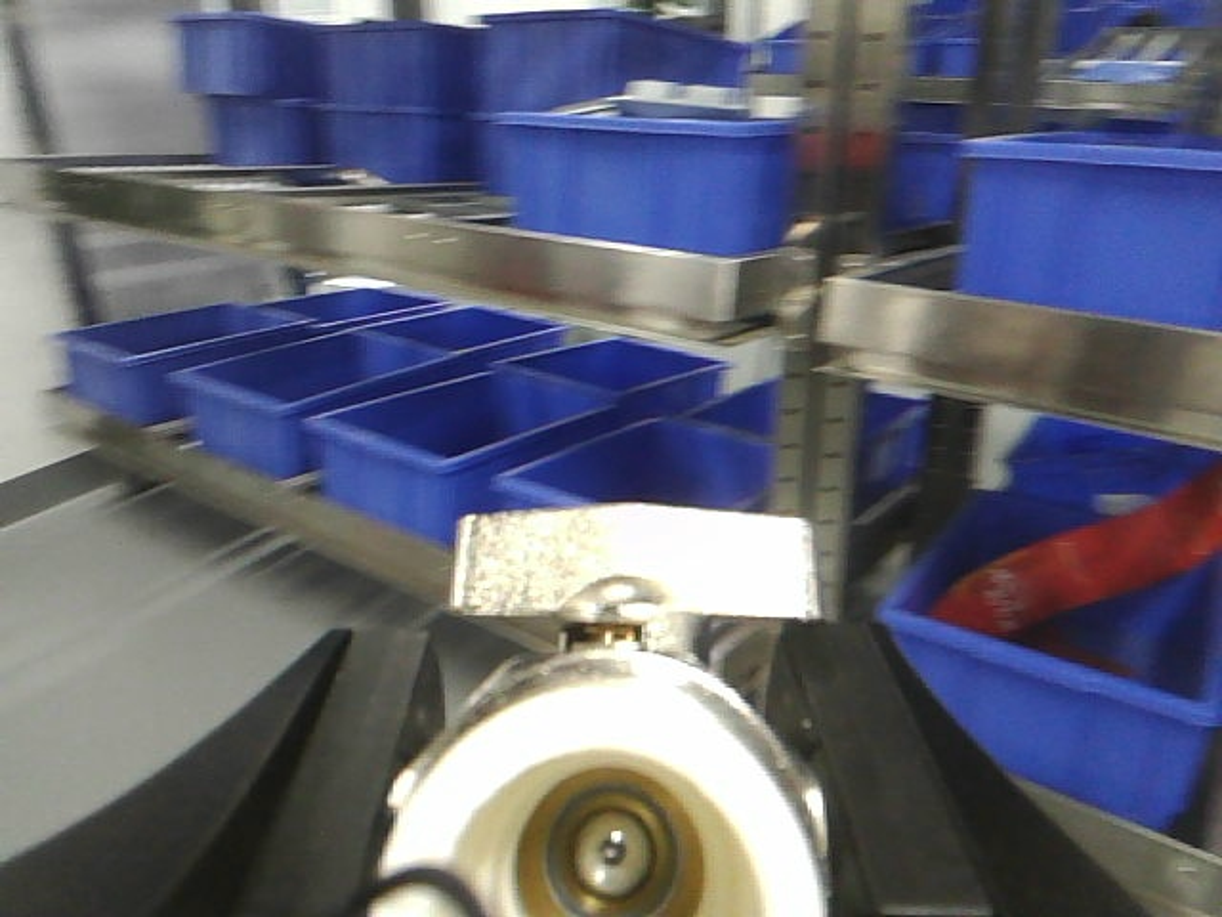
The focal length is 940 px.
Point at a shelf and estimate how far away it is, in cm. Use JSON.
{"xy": [1012, 352], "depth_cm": 90.2}
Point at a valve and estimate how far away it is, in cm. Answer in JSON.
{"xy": [606, 820], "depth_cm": 11.2}
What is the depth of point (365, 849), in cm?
8.3
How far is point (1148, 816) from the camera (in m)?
1.087
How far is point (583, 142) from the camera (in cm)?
118.0
